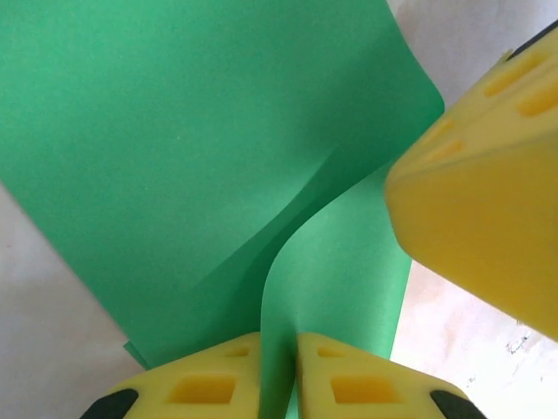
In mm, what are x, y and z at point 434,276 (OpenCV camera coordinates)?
(47, 20, 116)

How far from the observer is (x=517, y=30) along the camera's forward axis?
12.0 cm

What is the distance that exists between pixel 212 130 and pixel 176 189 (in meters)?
0.015

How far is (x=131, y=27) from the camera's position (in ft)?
0.243

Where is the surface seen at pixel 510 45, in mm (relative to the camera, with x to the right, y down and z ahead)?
(73, -51, 119)

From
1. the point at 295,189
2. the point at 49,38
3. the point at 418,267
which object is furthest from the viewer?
the point at 418,267

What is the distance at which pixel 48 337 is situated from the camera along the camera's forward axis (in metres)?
0.074

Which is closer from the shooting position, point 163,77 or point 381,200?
point 163,77

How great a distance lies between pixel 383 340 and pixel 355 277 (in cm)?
2.2

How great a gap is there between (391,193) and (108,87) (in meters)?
0.058

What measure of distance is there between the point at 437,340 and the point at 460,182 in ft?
0.273

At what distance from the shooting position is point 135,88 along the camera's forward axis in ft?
0.247

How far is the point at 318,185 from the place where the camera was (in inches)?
3.74

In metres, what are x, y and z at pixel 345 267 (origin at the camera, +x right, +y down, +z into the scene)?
(0.017, 0.015, 0.098)

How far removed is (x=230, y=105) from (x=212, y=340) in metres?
0.053

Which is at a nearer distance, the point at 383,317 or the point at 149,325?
the point at 149,325

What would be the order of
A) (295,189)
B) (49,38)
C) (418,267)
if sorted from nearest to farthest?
1. (49,38)
2. (295,189)
3. (418,267)

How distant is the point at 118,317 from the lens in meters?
0.079

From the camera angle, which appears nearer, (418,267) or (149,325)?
(149,325)

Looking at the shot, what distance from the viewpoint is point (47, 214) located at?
0.072 m

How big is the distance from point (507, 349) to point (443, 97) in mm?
91

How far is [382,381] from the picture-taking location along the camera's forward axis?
0.070 m

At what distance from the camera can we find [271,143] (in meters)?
0.088
